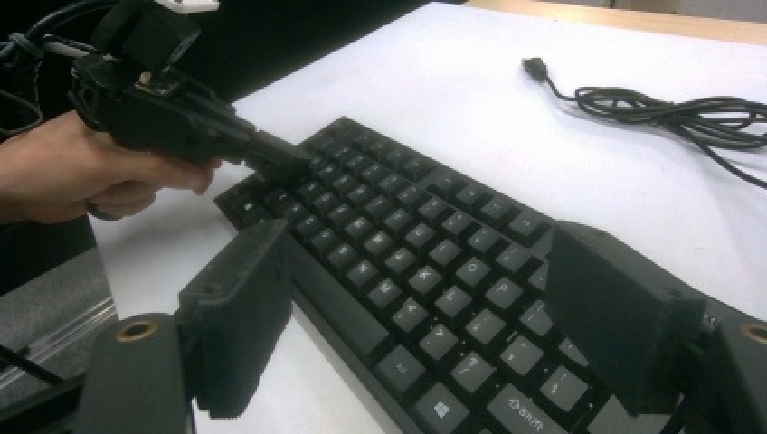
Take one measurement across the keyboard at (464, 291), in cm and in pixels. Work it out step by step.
Actual size: about 12.6 cm
Edges: (359, 377), (553, 220)
Size in the image = sqrt((553 - 359)^2 + (377 - 220)^2) = 250 px
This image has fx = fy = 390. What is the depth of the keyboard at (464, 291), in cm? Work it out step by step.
Distance = focal length * actual size / size in the image = 390 * 12.6 / 250 = 19.7 cm
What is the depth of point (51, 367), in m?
1.022
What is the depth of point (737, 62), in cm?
30.8
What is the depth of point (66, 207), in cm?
26.1
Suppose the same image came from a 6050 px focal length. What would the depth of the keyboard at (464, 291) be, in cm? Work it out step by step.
Distance = focal length * actual size / size in the image = 6050 * 12.6 / 250 = 304.9 cm
